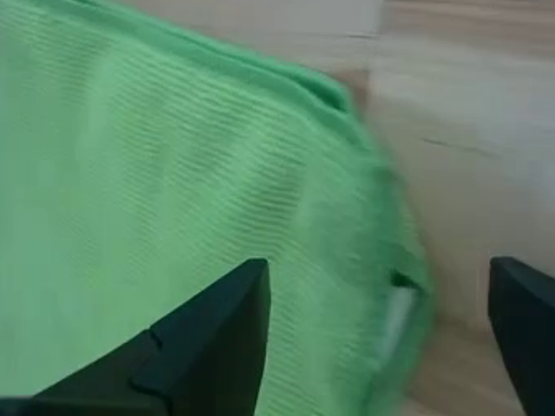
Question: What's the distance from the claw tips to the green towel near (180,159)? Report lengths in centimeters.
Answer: 7.0 centimeters

